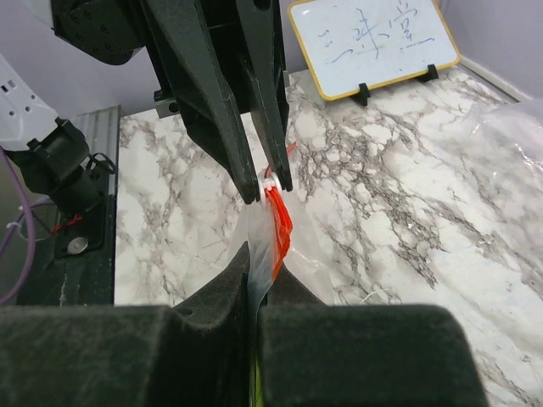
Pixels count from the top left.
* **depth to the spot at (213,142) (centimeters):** 17.2
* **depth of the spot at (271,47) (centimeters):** 14.0
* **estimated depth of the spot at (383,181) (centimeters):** 50.1
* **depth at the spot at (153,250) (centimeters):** 46.7
